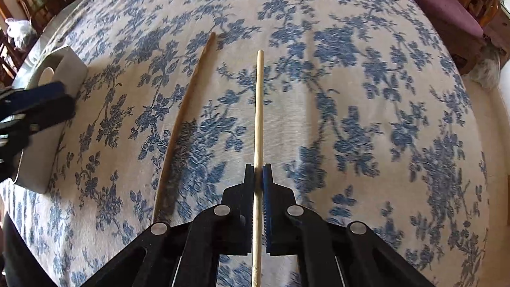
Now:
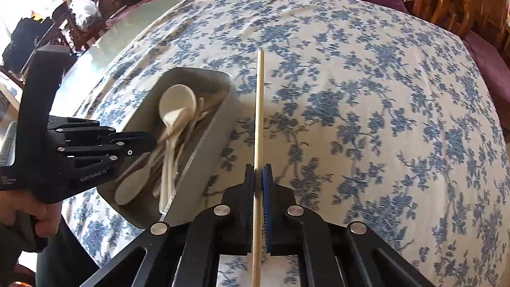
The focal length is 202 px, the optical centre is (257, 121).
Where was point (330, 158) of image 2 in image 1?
[136, 91]
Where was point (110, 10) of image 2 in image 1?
[43, 24]
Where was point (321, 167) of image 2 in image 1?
[126, 102]
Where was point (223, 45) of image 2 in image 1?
[96, 24]
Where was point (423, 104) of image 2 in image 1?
[280, 9]
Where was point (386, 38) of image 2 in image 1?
out of view
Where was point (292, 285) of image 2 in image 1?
[102, 232]
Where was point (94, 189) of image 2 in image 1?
[17, 176]
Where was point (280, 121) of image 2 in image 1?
[108, 71]
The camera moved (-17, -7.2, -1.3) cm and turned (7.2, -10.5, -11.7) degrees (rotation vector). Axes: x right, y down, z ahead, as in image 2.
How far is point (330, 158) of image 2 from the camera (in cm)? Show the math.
In image 1: (136, 91)
Lens distortion: too large to triangulate
Depth by eye: about 22.2 cm
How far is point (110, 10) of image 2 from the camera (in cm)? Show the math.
In image 1: (43, 24)
Lens distortion: too large to triangulate
Depth by eye: about 117.2 cm
